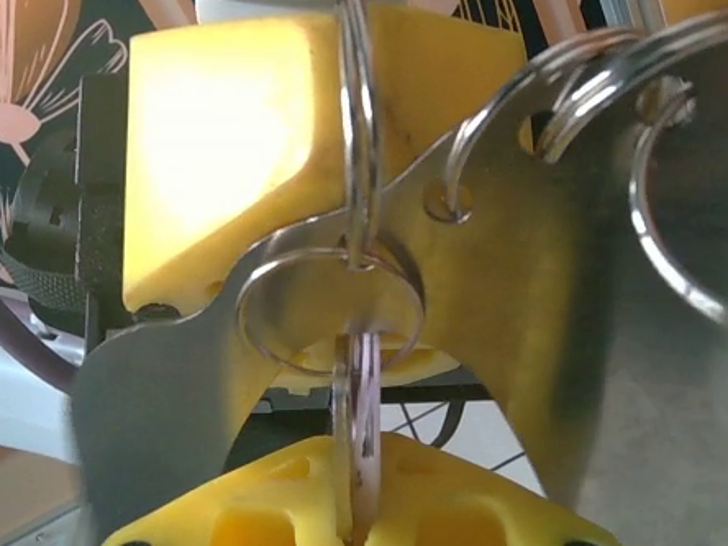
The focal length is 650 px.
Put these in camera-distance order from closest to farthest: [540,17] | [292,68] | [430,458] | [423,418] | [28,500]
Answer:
[292,68], [430,458], [423,418], [540,17], [28,500]

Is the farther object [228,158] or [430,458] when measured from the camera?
[430,458]

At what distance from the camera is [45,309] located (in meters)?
0.210

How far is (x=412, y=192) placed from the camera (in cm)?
5.9

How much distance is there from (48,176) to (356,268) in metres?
0.164

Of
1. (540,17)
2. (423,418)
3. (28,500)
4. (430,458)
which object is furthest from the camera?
(28,500)

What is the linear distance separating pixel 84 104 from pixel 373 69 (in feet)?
0.310

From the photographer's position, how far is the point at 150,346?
0.264 ft

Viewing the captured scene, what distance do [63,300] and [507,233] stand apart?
177mm

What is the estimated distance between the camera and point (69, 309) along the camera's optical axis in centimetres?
20.6

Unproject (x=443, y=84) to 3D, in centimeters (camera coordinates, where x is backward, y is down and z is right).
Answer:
(-6.1, -1.8, 0.8)

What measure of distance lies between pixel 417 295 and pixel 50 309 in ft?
0.586

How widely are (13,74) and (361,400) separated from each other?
64.0cm

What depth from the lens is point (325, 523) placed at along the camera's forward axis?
0.225 feet

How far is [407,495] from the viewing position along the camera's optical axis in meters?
0.074

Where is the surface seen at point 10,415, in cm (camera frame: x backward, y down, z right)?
(-24.0, 5.3, -13.2)

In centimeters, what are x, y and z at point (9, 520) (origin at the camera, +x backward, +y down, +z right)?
(-78.2, 29.9, -43.0)

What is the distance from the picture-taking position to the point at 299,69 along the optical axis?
56 mm

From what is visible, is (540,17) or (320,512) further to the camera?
(540,17)

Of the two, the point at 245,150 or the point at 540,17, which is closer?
the point at 245,150

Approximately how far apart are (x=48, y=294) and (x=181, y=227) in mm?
159

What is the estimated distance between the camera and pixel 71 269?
7.65 inches

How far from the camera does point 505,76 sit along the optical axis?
0.071m
